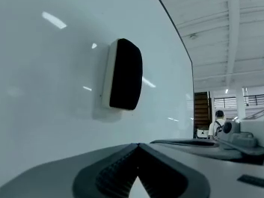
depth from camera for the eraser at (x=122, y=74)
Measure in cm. 16.8
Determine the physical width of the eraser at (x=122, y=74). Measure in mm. 61
